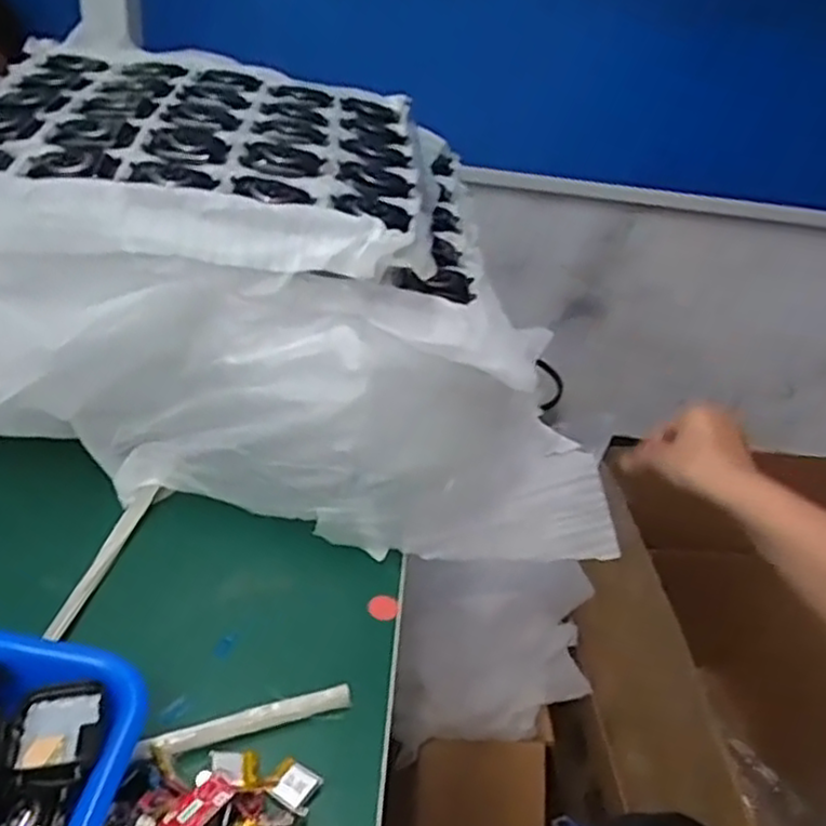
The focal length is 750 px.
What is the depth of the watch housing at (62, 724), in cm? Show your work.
Endpoints: (16, 732), (100, 732)
Real size ≈ 3.4 cm
Apparent size = 100 − 16 = 84 px
Depth = focal length × real size / apparent size = 750 × 3.4 / 84 = 30.4 cm
